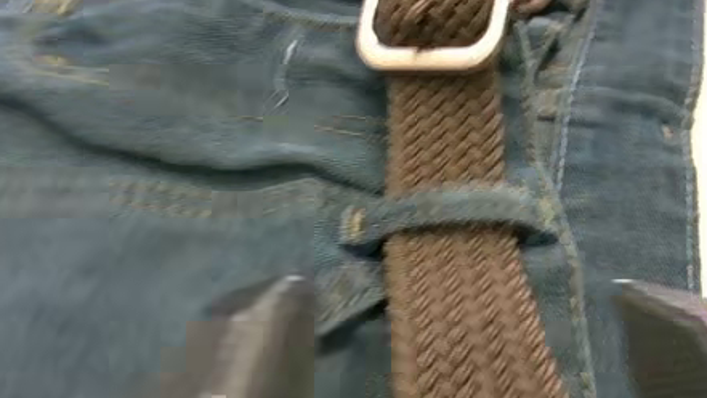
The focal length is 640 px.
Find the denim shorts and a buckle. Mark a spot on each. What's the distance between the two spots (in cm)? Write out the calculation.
Denim shorts: at (145, 122), depth ≈ 16.3 cm
Buckle: at (379, 55), depth ≈ 15.6 cm
Offset across the image ≈ 6.3 cm
Depth offset = 16.3 − 15.6 = 0.7 cm
Total distance = √(offset across the image² + depth offset²) = √(6.3² + 0.7²) = 6.3 cm
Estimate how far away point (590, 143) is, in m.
0.165
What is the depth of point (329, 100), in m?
0.174
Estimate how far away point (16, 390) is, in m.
0.126
